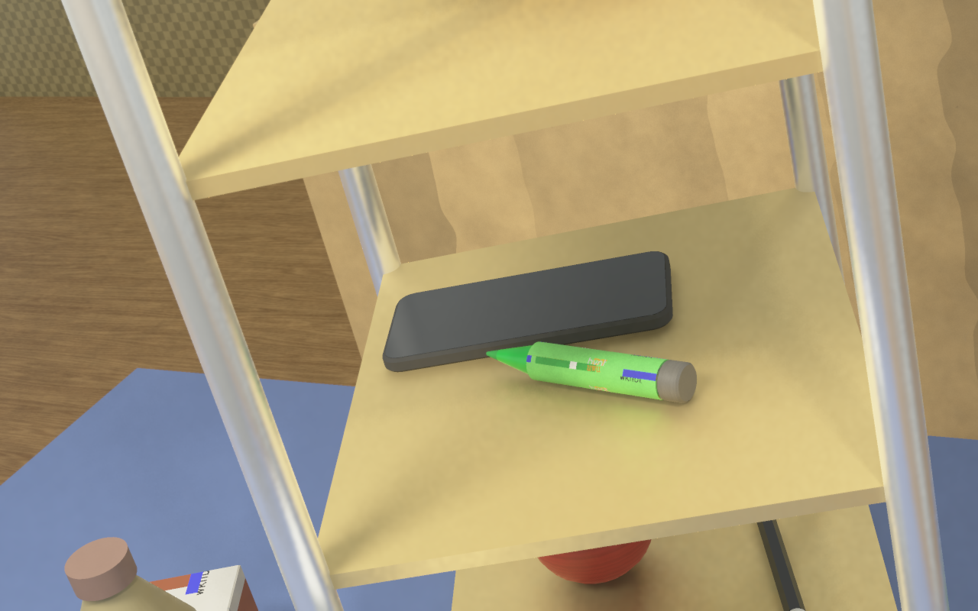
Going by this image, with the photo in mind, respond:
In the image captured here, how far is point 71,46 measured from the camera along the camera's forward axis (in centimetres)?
528.5

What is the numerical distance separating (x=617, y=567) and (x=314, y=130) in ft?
1.230

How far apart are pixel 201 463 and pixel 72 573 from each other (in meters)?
0.409

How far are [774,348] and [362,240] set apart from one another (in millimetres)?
263

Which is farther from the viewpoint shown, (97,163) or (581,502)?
(97,163)

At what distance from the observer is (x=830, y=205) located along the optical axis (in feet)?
2.720

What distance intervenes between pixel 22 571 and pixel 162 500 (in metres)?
0.104

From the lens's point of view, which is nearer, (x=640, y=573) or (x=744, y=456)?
(x=744, y=456)

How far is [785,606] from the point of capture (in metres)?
0.798

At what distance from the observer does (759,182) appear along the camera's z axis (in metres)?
1.221

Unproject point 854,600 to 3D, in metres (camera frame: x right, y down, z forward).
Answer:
(0.192, 0.155, 0.801)

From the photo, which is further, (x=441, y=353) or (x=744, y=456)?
(x=441, y=353)

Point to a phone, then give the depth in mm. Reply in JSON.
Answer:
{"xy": [530, 311], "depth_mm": 763}

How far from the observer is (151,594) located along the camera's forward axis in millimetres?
709

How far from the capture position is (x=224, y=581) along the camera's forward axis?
848 millimetres

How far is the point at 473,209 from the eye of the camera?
1377 millimetres

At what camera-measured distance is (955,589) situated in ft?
2.629

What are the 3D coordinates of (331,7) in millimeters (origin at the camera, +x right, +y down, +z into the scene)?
(-72, -136, 696)
